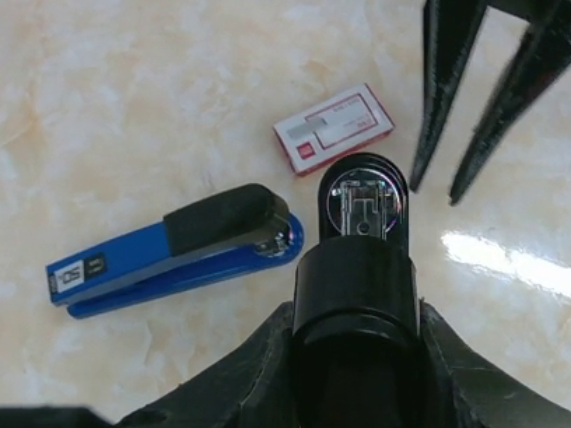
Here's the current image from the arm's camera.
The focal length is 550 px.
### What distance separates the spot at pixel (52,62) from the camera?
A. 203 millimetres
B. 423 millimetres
B.

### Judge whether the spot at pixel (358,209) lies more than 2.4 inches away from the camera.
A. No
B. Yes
B.

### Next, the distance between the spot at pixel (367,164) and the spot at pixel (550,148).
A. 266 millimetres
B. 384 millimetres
A.

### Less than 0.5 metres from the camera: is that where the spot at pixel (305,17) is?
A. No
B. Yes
B.

